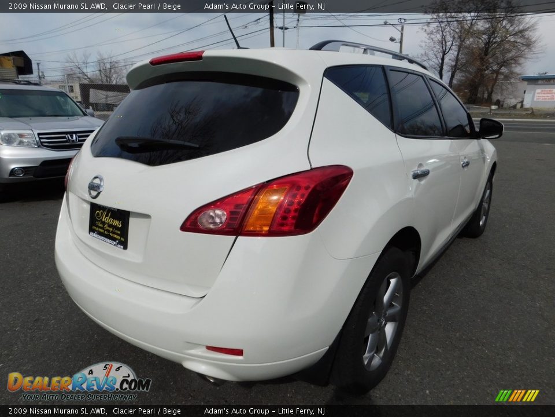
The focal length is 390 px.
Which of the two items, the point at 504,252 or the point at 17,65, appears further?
the point at 17,65

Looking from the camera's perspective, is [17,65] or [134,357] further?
[17,65]

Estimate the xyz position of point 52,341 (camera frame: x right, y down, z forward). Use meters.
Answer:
(-1.40, 0.83, 2.41)

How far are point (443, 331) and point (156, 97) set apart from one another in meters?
2.26

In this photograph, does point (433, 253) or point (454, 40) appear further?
point (454, 40)

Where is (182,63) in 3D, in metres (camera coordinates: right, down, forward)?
(-0.48, -0.73, 1.96)

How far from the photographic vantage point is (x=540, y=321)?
2.68 metres

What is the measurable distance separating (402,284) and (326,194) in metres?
0.90

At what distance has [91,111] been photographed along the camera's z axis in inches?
302

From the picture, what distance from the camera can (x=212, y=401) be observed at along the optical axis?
1.97 m

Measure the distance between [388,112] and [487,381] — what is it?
156 centimetres

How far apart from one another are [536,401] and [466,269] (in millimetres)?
1641

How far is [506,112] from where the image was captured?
134ft

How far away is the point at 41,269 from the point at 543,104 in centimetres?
5762

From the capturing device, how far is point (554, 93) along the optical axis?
4644cm

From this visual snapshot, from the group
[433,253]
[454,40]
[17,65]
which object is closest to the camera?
[433,253]

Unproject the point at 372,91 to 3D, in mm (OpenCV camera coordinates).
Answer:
(510, -632, 2090)

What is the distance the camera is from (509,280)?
330 cm

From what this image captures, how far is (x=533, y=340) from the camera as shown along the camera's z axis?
2459 millimetres

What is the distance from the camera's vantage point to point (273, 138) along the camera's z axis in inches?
61.6

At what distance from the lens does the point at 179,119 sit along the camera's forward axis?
1818 millimetres

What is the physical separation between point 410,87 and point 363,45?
41 centimetres

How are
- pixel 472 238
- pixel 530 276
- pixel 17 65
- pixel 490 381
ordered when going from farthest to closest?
pixel 17 65
pixel 472 238
pixel 530 276
pixel 490 381
